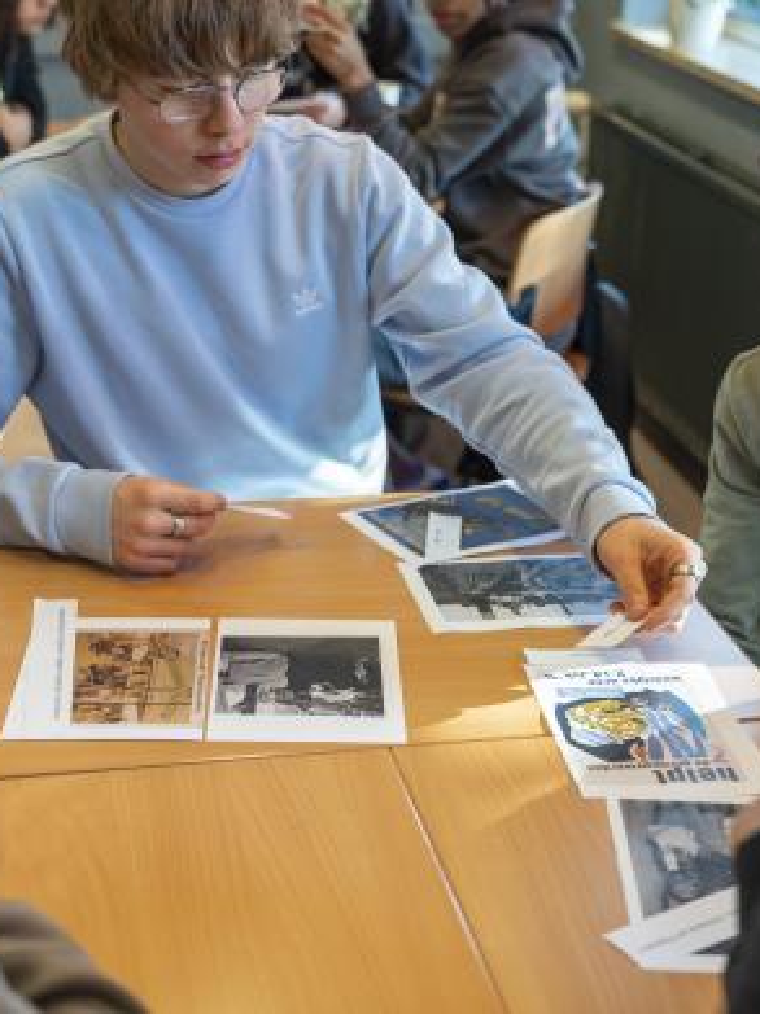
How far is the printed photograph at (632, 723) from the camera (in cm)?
132.6
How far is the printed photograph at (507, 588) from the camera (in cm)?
156.7
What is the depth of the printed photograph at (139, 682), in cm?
140.9
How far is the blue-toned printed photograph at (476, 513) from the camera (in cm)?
172.4
